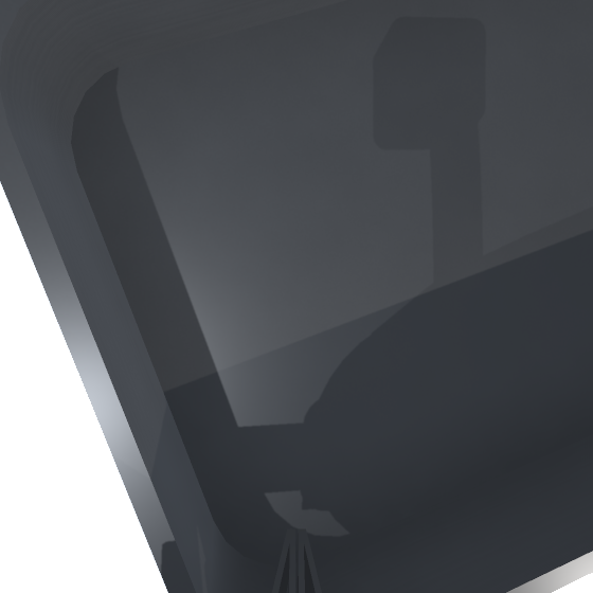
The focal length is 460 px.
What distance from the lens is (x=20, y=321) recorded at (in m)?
0.156

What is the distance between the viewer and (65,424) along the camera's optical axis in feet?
0.523

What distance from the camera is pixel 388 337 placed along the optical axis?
0.172 metres

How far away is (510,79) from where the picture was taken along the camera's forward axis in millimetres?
175

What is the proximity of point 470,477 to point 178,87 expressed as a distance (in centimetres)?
18.2

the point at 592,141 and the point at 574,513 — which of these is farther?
the point at 592,141

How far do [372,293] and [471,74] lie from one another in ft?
0.299

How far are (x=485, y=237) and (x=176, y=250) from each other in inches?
4.59

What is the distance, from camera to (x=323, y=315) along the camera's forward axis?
0.168m

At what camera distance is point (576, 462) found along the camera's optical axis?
174 millimetres

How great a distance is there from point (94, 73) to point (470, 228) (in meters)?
0.143

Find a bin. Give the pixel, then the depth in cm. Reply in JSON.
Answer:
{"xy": [322, 276], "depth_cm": 16.7}

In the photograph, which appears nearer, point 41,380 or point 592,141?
point 41,380

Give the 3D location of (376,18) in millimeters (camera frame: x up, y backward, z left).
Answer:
(101, -166, -29)

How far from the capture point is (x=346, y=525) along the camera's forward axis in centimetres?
17.4

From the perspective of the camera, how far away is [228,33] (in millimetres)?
158

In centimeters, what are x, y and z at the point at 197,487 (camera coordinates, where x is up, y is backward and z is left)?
(-6.7, -16.0, 3.5)
